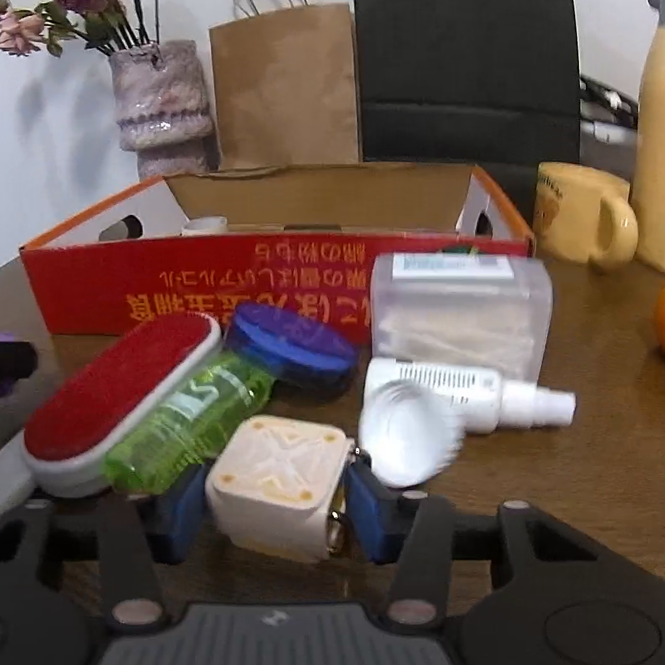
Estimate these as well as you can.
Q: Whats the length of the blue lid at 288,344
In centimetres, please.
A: 6.1 cm
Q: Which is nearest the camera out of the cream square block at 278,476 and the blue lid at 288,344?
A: the cream square block
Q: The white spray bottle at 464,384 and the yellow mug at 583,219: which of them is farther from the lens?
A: the yellow mug
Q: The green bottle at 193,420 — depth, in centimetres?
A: 18.2 cm
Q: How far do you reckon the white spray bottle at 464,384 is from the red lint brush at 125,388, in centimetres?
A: 15.0 cm
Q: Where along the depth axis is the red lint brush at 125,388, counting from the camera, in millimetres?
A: 208 mm
